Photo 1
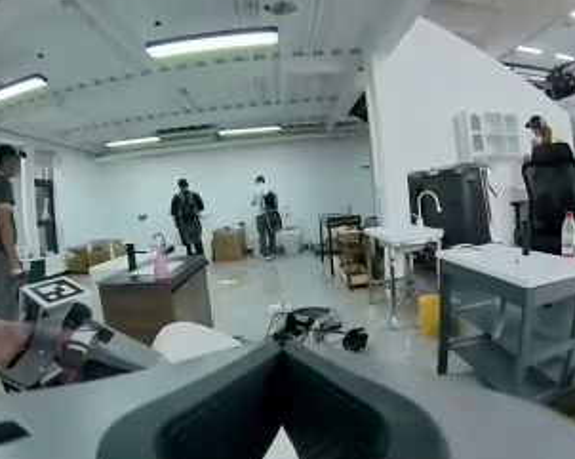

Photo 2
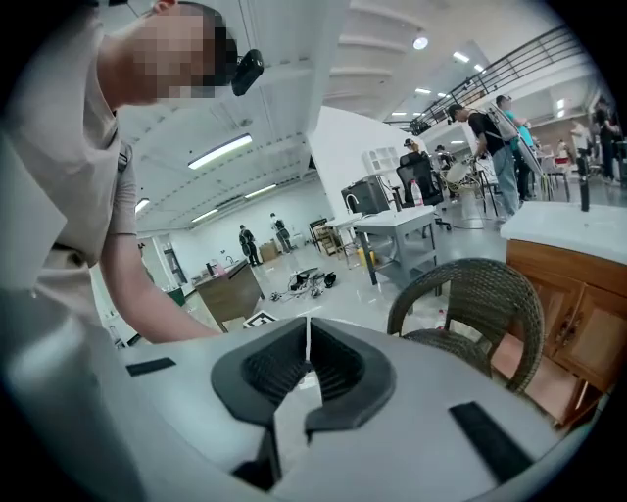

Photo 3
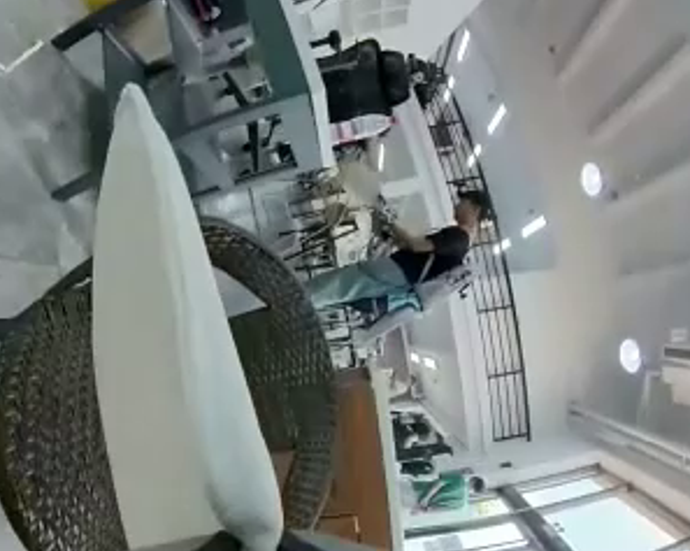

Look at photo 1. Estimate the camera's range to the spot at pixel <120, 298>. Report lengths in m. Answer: 1.57
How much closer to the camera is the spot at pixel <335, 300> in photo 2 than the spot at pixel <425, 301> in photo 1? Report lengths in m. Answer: 0.41
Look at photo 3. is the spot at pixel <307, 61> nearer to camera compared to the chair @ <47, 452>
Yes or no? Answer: no
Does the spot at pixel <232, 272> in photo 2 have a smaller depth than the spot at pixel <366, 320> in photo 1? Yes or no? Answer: yes
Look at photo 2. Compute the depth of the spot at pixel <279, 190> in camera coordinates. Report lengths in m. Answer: 5.10
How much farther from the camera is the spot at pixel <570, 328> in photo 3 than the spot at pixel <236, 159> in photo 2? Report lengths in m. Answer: 3.34
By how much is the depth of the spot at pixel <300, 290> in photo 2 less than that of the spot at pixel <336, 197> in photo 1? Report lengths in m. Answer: 3.18
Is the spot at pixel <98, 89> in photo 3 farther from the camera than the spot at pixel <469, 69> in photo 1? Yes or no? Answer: no
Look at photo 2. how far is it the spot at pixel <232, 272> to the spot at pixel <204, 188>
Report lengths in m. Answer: 3.33
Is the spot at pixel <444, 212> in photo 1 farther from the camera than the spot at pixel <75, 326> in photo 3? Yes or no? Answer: yes
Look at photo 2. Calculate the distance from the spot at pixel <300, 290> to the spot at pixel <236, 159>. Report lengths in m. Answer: 3.17
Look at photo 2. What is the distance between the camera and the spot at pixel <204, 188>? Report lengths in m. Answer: 3.47
